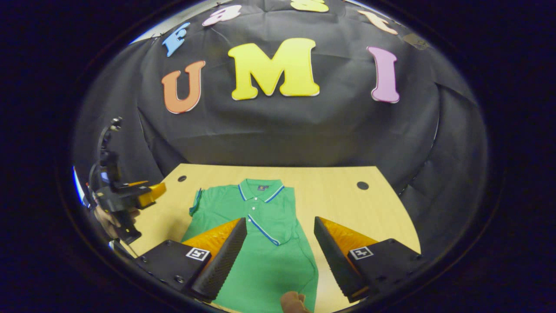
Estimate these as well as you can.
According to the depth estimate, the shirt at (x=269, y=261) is 10.4 inches from the camera.
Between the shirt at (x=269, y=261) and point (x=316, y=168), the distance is 19.7 inches.
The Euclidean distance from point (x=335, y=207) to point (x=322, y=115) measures 15.4 inches.
